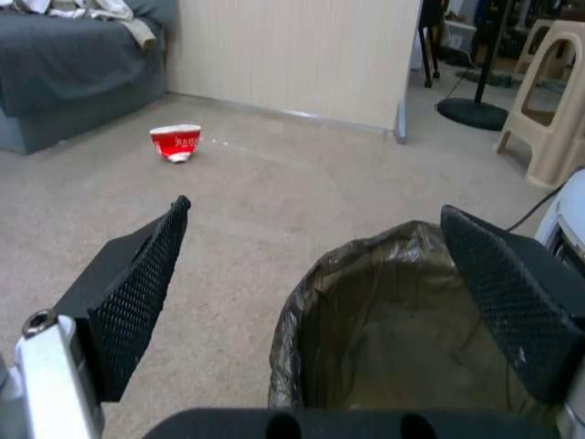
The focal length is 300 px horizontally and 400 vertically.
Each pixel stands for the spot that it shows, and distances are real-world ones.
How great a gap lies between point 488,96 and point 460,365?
230.6cm

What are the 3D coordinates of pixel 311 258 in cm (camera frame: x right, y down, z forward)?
(4.2, 6.8, 68.6)

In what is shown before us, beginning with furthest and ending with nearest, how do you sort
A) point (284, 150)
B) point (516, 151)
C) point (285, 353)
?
point (516, 151) → point (284, 150) → point (285, 353)

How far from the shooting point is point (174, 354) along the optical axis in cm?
46.5

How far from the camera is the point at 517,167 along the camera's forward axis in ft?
3.95

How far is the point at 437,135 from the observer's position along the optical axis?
1413 millimetres

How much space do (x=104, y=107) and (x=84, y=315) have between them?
4.253 ft

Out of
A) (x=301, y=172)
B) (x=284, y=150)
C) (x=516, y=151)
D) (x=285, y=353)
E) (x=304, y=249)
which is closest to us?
(x=285, y=353)

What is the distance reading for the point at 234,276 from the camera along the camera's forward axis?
61.3 cm

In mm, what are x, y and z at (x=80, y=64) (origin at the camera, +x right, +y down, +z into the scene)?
(-718, -393, 989)

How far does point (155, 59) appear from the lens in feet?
4.32

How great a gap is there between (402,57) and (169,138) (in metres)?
0.98

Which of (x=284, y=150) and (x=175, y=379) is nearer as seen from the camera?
(x=175, y=379)

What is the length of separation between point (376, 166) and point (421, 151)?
0.943 feet

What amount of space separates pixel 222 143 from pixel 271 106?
16.59 inches

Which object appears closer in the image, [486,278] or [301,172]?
[486,278]

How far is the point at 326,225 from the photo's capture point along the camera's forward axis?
786 mm

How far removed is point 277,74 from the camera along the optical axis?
1387 mm

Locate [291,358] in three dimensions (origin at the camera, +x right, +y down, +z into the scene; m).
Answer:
(-0.001, 0.066, 0.188)

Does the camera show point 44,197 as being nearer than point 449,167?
Yes

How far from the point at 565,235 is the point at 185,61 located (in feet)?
4.93

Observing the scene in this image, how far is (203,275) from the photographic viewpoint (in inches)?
23.86

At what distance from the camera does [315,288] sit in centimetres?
22.8
